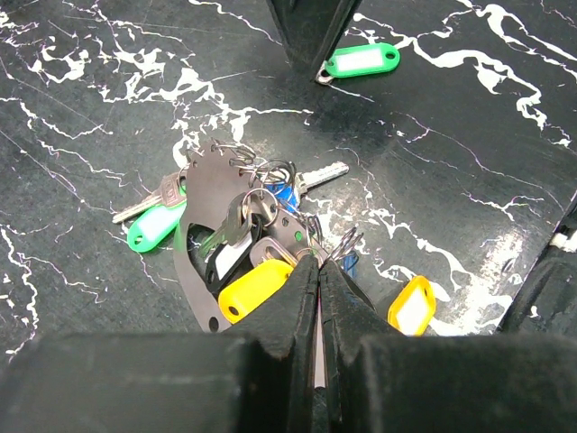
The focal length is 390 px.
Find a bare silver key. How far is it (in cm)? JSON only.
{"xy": [308, 179], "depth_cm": 23.2}
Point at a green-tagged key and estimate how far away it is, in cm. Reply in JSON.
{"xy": [155, 223], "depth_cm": 22.7}
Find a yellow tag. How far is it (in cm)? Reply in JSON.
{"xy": [248, 292], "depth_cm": 17.2}
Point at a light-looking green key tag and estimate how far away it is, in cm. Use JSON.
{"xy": [367, 59], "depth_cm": 25.0}
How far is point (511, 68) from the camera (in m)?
0.25
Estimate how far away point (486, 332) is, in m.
0.20
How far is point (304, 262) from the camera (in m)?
0.14
